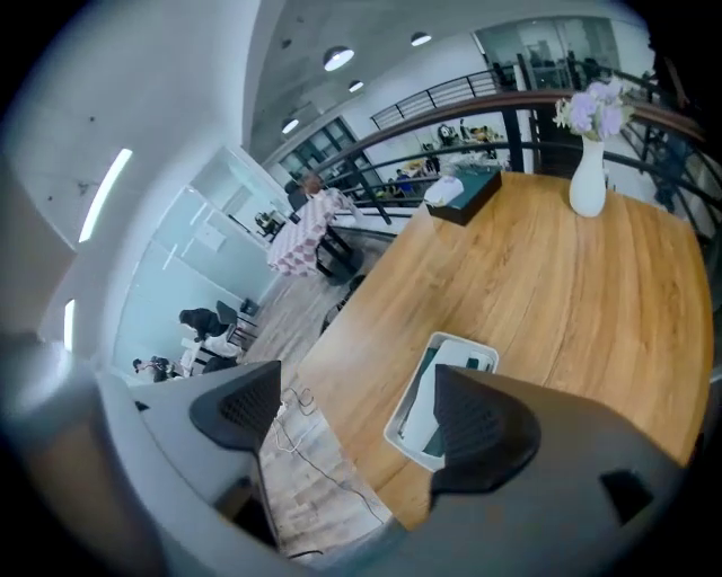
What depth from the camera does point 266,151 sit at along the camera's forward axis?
158.07 inches

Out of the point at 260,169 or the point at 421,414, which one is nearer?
the point at 421,414

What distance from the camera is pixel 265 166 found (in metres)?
4.246

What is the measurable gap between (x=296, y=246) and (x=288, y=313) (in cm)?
138.7

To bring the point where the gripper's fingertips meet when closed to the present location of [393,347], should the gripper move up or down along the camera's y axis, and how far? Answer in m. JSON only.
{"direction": "down", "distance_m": 0.104}

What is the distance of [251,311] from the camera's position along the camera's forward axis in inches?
120.09

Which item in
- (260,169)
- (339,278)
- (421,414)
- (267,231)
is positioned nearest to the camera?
(421,414)

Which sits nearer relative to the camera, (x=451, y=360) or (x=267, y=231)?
(x=451, y=360)

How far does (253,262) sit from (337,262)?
190.4 cm

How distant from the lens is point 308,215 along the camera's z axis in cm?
153.3

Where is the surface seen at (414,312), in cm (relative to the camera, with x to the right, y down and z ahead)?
(14.5, 7.3, 41.5)

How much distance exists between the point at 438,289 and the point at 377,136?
1.151m

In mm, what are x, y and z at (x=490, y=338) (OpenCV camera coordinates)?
(264, 109, 280)

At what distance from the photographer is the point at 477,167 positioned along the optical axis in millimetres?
421

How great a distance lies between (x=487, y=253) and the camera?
1.213ft

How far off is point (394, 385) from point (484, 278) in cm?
32.4

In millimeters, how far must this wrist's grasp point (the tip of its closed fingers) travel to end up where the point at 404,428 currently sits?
274

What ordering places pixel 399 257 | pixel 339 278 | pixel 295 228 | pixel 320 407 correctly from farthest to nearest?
pixel 339 278, pixel 295 228, pixel 399 257, pixel 320 407

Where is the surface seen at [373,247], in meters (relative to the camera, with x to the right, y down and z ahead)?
(0.195, -0.431, 1.978)

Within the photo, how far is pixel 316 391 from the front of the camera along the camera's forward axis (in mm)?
450

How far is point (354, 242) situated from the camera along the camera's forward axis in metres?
2.302

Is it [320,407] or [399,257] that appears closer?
[320,407]

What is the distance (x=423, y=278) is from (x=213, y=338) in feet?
10.020

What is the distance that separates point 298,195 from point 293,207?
0.276m

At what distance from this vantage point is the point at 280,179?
4.898 m

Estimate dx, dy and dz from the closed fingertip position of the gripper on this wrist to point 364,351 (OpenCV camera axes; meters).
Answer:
(0.027, 0.128, 0.332)

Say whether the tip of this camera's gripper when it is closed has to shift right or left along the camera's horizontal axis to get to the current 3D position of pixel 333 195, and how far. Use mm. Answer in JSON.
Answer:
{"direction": "left", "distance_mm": 210}
